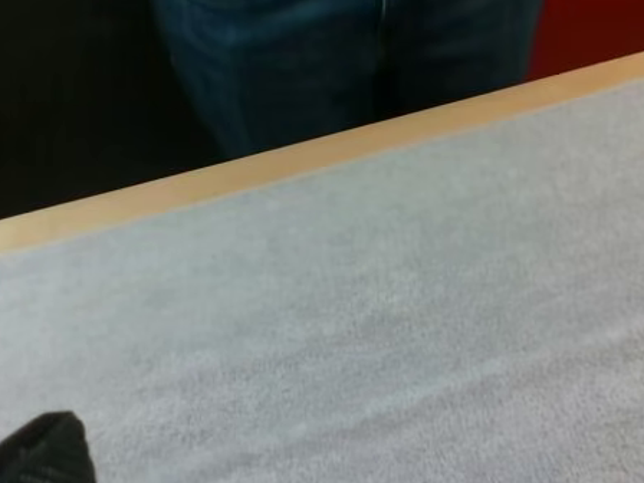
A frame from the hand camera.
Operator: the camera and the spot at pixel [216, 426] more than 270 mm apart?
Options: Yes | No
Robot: Yes
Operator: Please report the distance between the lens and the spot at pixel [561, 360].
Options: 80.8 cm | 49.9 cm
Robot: 49.9 cm
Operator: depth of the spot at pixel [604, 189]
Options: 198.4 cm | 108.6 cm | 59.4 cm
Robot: 59.4 cm
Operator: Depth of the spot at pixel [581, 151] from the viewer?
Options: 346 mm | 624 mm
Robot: 624 mm
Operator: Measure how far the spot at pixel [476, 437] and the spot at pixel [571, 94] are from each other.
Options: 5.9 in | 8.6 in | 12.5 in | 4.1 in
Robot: 12.5 in
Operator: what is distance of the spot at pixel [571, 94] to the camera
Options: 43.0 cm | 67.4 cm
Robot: 67.4 cm
